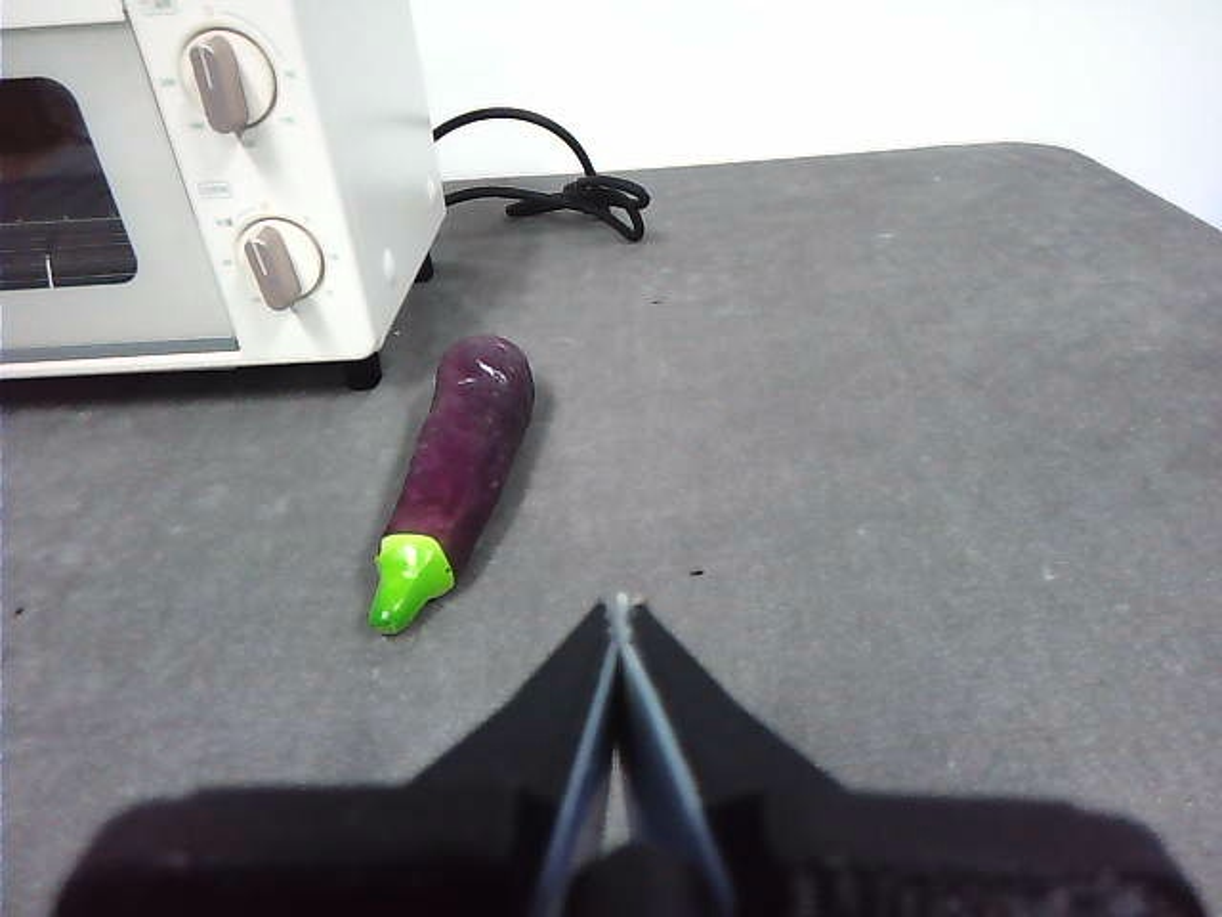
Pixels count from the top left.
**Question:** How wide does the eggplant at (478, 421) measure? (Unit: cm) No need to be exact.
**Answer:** About 4 centimetres

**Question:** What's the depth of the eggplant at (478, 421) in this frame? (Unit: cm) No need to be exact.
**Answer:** About 35 centimetres

